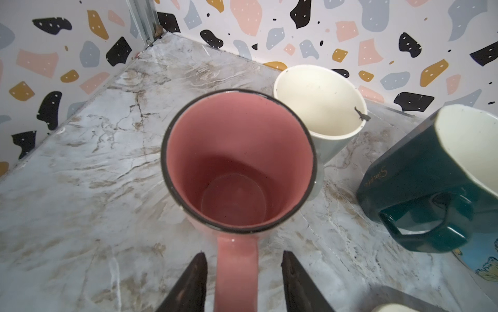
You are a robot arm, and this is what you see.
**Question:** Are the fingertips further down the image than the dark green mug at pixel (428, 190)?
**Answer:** Yes.

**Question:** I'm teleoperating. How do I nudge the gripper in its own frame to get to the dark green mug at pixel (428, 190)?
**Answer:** Right: 14 centimetres, up: 1 centimetre, forward: 5 centimetres.

